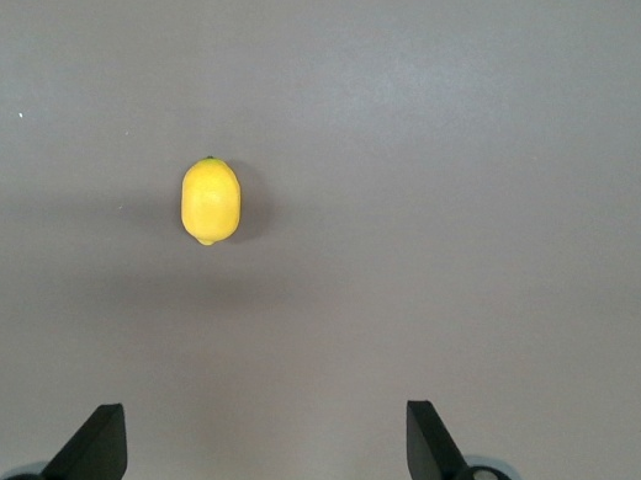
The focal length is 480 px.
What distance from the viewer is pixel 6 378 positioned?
576mm

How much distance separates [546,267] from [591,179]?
10.8 cm

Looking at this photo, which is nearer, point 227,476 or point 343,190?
point 343,190

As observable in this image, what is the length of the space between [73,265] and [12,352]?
0.144 m

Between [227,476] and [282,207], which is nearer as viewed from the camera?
[282,207]

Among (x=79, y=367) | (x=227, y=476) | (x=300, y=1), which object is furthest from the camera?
(x=227, y=476)

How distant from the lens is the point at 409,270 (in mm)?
552

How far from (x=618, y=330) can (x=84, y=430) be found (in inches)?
23.93

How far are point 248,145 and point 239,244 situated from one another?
11.2 cm

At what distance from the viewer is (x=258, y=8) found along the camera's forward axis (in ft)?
1.598

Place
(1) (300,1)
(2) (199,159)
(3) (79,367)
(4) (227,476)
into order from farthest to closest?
(4) (227,476) → (3) (79,367) → (2) (199,159) → (1) (300,1)

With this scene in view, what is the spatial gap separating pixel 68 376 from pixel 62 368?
0.012 m

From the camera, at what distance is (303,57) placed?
49.9cm

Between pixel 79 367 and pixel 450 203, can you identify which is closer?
pixel 450 203

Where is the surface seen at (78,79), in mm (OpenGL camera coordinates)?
(-262, 174, -500)

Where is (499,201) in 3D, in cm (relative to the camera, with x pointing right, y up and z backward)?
(19.8, 4.3, -53.5)

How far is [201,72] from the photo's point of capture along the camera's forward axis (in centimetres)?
50.0

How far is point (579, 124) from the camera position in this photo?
51.8 cm

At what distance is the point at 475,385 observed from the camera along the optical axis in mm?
585

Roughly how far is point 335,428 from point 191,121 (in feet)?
1.338

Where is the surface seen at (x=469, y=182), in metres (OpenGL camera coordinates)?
(0.162, 0.063, -0.530)

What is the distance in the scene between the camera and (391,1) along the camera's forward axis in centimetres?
48.8

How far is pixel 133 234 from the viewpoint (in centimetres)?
53.9
